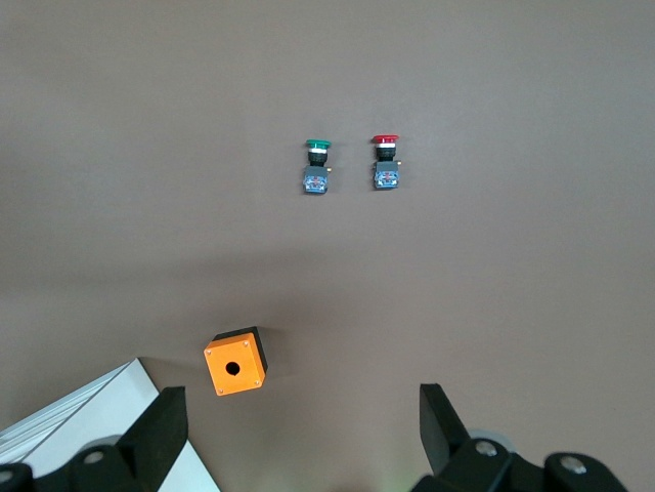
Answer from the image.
- What is the true 3D distance from the red-capped button located at (386, 159) to the green-capped button located at (317, 163) (centimeters)? Roughly is fine. Just the number.
= 10
- The orange box located at (236, 360) is how far from the camera (centimeters)? Roughly is fine. Just the number.
= 60
- Would you say the red-capped button located at (386, 159) lies more than 30 cm from where the camera is? Reply YES or NO.
= YES.
- dist the surface at (409, 269) to the cabinet located at (91, 420) (centimeters)? Roughly is fine. Just the number.
= 50
- Checking: how far is the surface at (99, 124) from my camera right now (centimeters)? Roughly is fine. Just the number.
= 61
- Guess how far the cabinet located at (91, 420) is from the lens. I need it in centimeters. Roughly is fine. Just the number.
= 51
- Work out how far the surface at (224, 337) is from the orange box located at (236, 360). I need it in centimeters. Roughly is fine. Just the number.
= 6
- Work out how far the surface at (407, 39) is from the camera's viewpoint. I need it in centimeters. Roughly is fine. Just the number.
= 58
